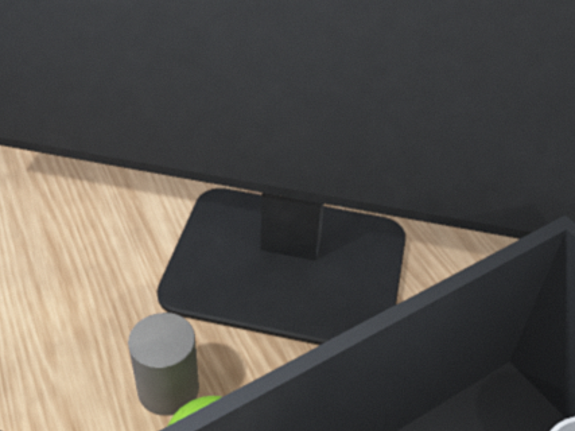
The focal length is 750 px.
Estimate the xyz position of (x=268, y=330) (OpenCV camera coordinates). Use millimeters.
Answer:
(-17, 102, 665)

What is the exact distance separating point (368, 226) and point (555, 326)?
0.226m

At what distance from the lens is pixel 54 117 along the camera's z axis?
0.654 m

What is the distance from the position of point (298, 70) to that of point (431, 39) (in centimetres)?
10.3

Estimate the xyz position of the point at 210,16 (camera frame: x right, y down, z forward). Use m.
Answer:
(-0.057, -0.147, 0.549)

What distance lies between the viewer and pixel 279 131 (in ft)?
2.000

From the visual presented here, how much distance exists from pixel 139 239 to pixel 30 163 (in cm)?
17.5

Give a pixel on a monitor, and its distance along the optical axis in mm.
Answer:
(335,65), 555 mm

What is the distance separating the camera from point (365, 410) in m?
0.540

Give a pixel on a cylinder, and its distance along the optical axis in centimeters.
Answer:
[164,362], 56.3 centimeters

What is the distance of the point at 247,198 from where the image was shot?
2.566ft

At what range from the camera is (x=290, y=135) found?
2.002 ft

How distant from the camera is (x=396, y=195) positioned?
0.631 m

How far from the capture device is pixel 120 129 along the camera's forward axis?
2.123 feet

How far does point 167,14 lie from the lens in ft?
1.822
